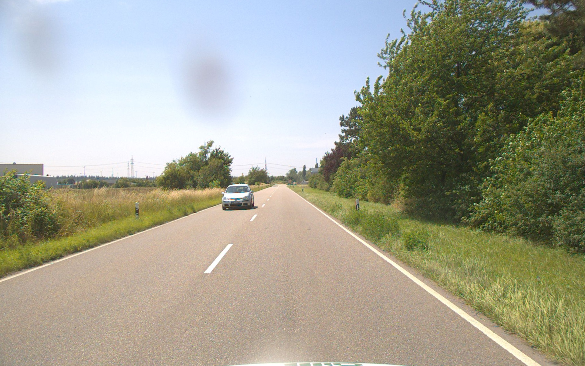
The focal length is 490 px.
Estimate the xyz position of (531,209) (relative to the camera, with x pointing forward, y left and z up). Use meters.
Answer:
(13.11, -6.23, -0.73)

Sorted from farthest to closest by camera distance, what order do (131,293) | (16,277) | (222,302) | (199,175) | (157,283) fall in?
(199,175) > (16,277) > (157,283) > (131,293) > (222,302)

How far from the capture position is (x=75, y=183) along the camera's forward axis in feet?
59.4

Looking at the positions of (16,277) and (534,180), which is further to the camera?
(534,180)

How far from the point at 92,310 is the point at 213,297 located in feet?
5.01

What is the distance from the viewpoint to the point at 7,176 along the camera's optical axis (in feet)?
51.6

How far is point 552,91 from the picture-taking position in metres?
19.8

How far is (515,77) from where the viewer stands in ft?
75.9

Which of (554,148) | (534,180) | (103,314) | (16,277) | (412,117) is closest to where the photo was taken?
(103,314)

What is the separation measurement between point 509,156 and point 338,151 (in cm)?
5015

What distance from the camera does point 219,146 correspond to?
6811 centimetres

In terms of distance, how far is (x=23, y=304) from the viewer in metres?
6.69

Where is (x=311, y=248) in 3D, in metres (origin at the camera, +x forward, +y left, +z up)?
(11.74, -0.34, -1.55)

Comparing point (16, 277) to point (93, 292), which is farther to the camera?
point (16, 277)

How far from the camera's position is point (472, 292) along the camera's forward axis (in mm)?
6504

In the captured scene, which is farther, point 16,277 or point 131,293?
point 16,277

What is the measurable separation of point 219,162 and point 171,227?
48.3 metres

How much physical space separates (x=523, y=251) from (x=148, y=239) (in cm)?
1010

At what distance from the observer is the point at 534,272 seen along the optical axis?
8.06 metres

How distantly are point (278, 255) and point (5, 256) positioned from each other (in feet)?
18.3

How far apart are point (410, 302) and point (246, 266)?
364 centimetres

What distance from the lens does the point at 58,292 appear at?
731 centimetres

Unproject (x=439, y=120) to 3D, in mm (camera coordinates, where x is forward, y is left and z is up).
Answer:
(20483, -5910, 2384)
